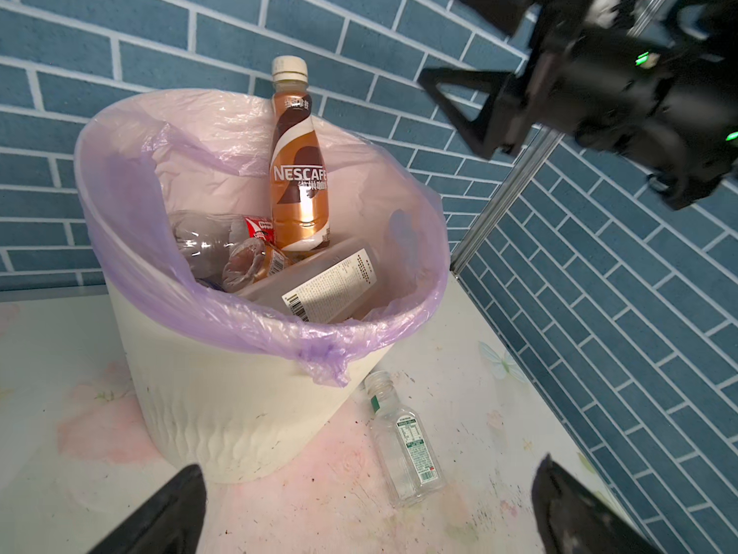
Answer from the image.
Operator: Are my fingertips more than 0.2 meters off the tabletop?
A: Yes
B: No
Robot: A
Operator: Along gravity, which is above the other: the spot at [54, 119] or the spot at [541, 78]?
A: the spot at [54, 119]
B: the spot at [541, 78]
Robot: B
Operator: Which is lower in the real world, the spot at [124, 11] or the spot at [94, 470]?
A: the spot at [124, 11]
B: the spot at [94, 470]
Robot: B
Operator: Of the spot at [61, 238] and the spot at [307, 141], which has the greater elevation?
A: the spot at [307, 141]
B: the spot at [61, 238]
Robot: A
